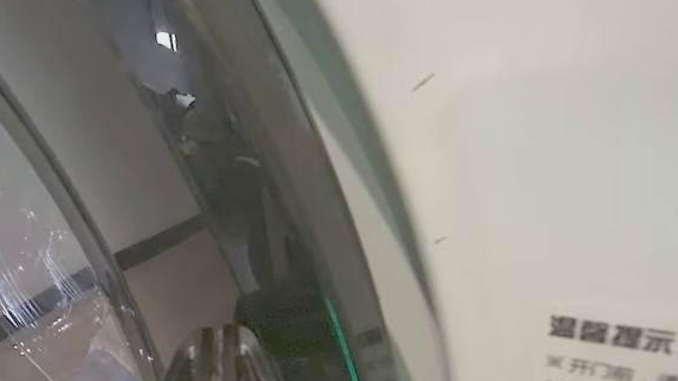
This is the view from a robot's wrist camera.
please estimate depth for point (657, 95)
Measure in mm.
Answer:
83 millimetres
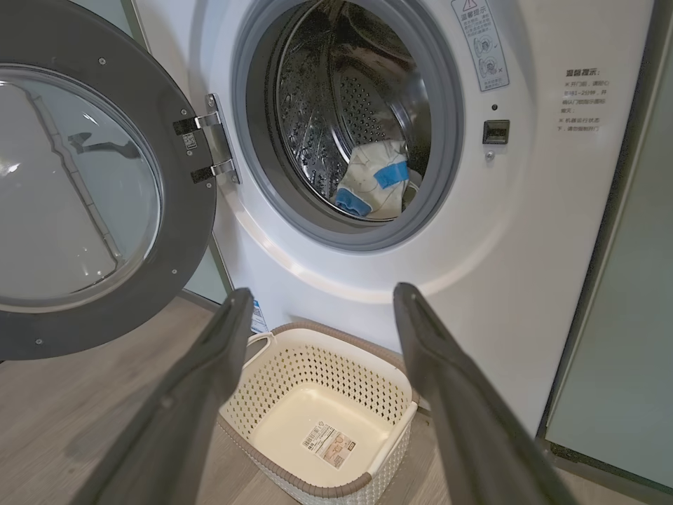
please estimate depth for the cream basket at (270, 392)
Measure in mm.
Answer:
622 millimetres
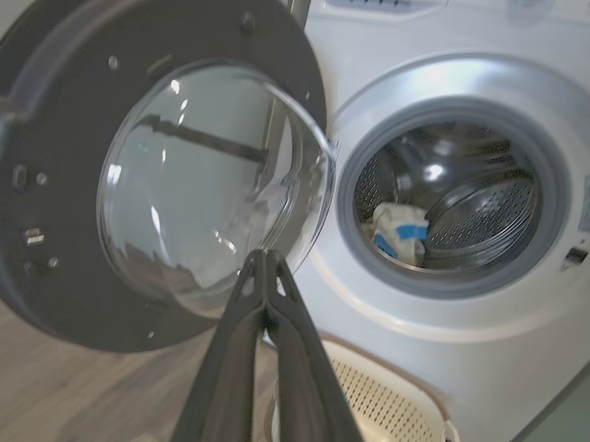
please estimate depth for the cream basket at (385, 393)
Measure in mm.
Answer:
627 millimetres
